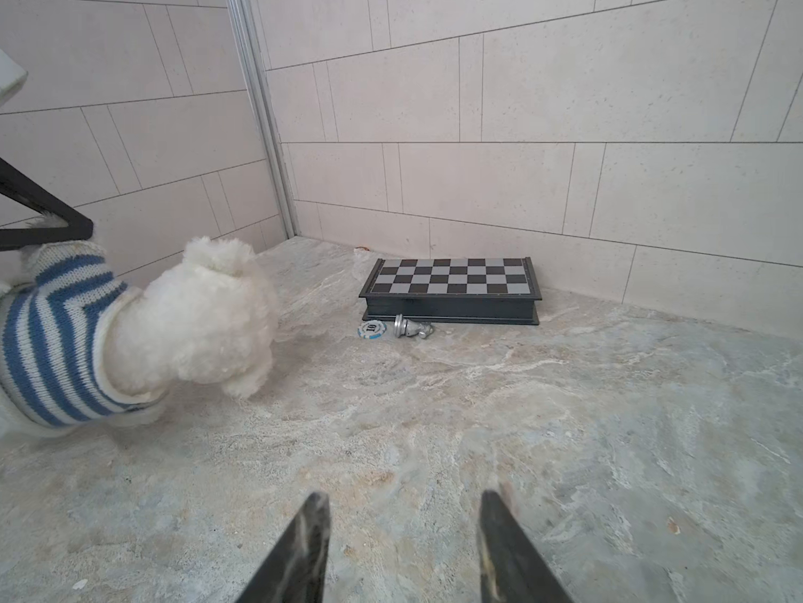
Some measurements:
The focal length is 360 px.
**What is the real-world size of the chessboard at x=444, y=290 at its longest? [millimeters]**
246 millimeters

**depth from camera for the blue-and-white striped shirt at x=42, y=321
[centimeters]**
28.2 centimeters

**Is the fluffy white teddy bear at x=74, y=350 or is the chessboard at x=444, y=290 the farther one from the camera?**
the chessboard

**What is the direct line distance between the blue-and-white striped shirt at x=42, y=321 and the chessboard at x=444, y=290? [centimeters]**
41.4 centimeters

